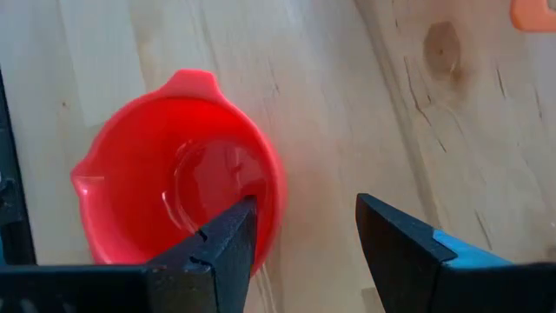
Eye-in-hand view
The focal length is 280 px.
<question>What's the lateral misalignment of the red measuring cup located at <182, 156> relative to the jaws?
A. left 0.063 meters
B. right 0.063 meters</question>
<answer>A</answer>
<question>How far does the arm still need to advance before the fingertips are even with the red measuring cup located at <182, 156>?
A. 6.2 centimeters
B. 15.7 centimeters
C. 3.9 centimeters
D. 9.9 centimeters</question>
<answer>C</answer>
